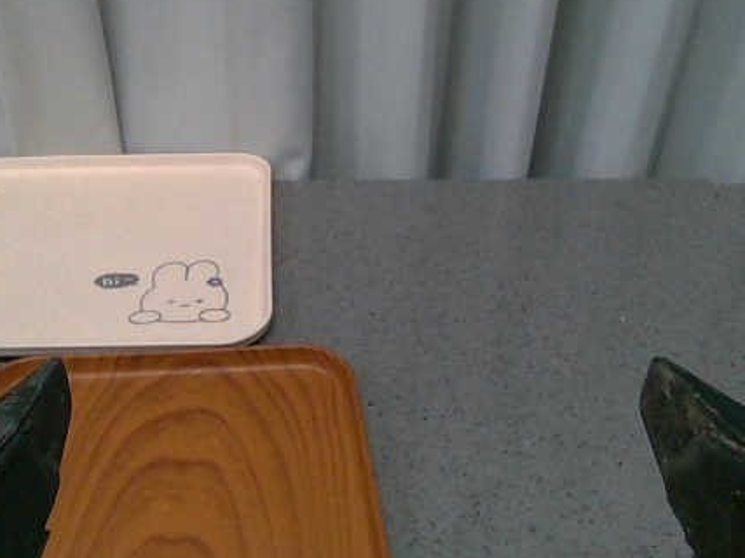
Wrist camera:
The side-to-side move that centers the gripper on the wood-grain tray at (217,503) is 4.2 centimeters left.
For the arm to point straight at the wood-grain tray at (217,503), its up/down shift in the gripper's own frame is 22.7 centimeters down.
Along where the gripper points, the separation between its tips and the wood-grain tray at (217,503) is 15.3 centimeters.
